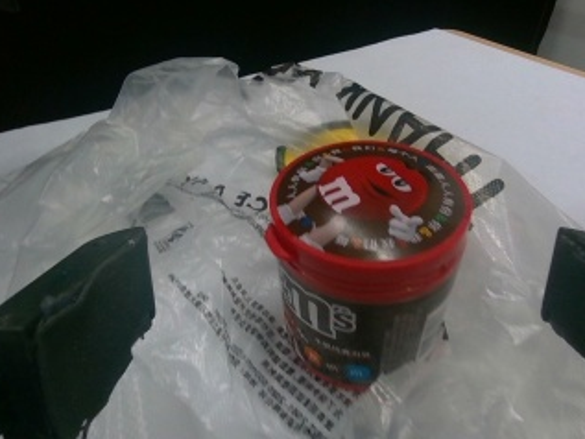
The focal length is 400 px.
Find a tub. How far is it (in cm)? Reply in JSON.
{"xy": [368, 264], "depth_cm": 10.7}
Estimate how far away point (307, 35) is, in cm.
77.0
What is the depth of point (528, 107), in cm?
32.2
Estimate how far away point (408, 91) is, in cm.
35.1
